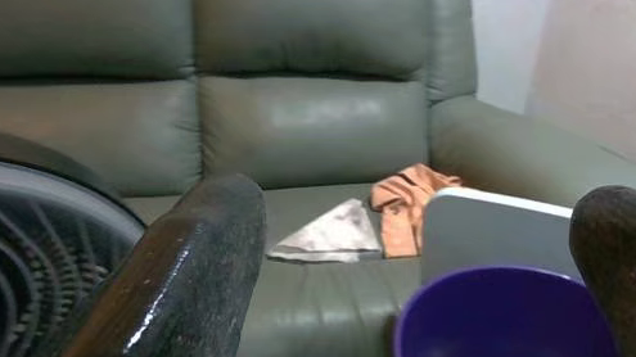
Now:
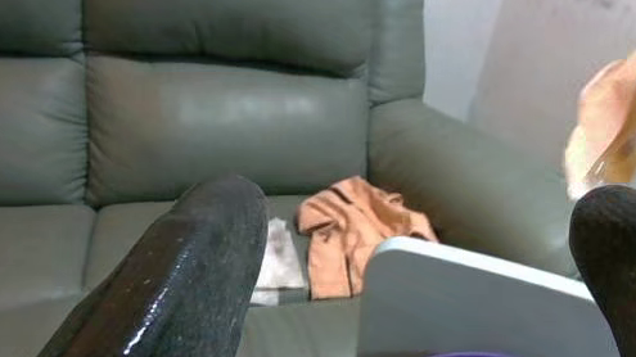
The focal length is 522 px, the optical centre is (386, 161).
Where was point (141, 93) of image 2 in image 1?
[241, 103]
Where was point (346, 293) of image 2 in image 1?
[413, 252]
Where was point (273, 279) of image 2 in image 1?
[353, 242]
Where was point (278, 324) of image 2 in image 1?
[360, 274]
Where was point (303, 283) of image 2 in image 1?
[378, 245]
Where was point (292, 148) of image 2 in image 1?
[364, 142]
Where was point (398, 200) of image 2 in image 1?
[457, 182]
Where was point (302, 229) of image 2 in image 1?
[375, 205]
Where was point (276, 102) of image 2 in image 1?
[349, 104]
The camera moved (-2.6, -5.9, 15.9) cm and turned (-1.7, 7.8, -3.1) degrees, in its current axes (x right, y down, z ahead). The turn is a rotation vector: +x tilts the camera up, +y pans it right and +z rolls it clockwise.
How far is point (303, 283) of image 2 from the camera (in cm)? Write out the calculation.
Match in image 1: (378, 245)
Lens distortion: small
Without the rotation = (378, 245) rotated by (1.7, -7.8, 3.1) degrees = (302, 228)
Disparity in y = 228 − 283 = -55 px
Pixels from centre = 228 − 161 = 67 px
Depth = (focal length × move down − pixels from centre × move ahead) / disparity = (522 × (-5.9) − 67 × 15.9) / (-55) = (-3079.8 − 1065.3) / (-55) = -4145.1 / (-55) = 75.4 cm
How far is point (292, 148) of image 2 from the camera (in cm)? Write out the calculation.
Match in image 1: (364, 142)
Lens distortion: small
Without the rotation = (364, 142) rotated by (1.7, -7.8, 3.1) degrees = (293, 123)
Disparity in y = 123 − 148 = -25 px
Pixels from centre = 123 − 161 = -38 px
Depth = (focal length × move down − pixels from centre × move ahead) / disparity = (522 × (-5.9) − (-38) × 15.9) / (-25) = (-3079.8 − (-604.2)) / (-25) = -2475.6 / (-25) = 99.0 cm
